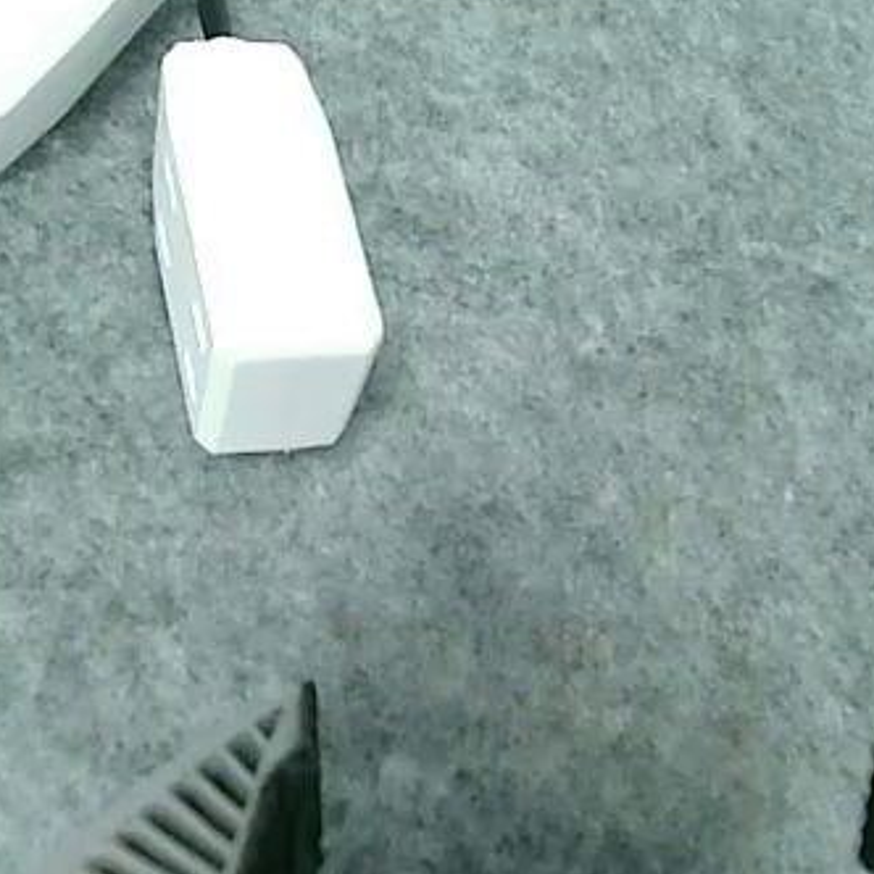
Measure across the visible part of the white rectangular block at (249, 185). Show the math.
True size ~ 5.5 cm
Endpoints: (221, 38), (300, 449)
Size in pixels = sqrt((300 - 221)**2 + (449 - 38)**2) = 419 px
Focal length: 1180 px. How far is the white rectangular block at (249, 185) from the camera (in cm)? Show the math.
Depth = focal length * true size / size in pixels = 1180 * 5.5 / 419 = 15.5 cm
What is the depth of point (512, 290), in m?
0.20
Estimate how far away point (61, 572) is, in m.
0.15
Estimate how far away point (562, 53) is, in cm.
22.1
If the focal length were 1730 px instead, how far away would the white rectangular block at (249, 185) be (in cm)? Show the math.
Depth = focal length * true size / size in pixels = 1730 * 5.5 / 419 = 22.7 cm
